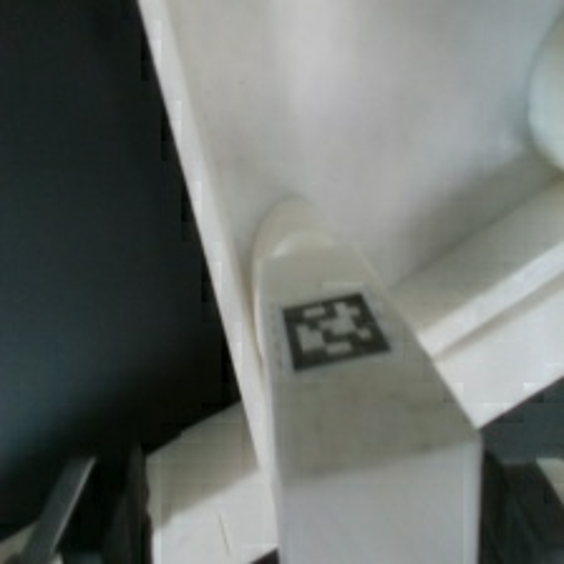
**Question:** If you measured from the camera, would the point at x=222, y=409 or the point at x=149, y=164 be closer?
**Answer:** point at x=149, y=164

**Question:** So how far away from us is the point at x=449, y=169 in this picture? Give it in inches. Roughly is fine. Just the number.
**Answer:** 6

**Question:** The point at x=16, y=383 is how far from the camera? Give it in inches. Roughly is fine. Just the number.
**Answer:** 6

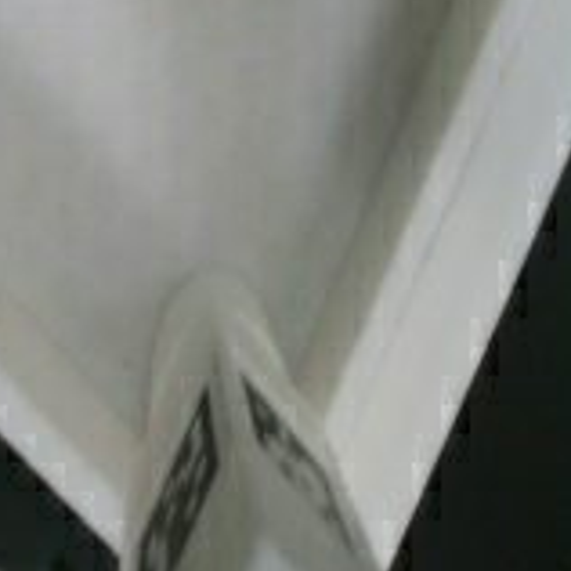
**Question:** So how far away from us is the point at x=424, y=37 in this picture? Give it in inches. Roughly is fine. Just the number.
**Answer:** 6

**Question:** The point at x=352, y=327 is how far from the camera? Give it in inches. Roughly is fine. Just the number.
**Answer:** 5

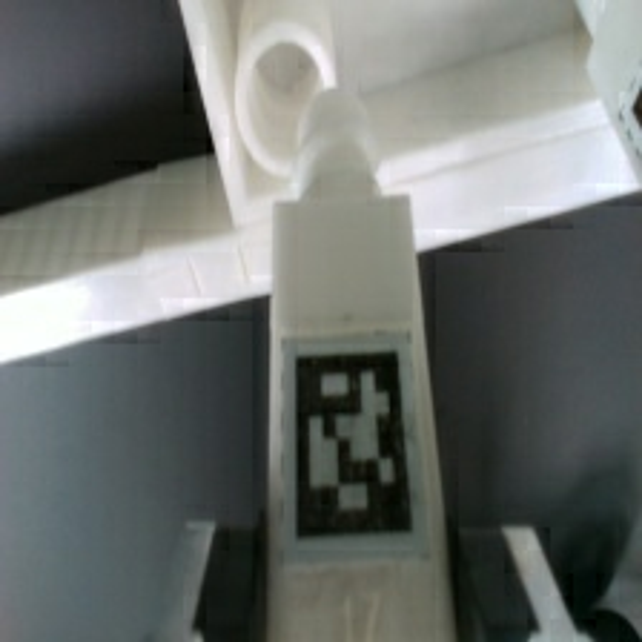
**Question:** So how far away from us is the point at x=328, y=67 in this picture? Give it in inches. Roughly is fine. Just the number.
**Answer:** 6

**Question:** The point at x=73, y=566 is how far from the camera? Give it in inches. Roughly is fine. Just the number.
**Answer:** 12

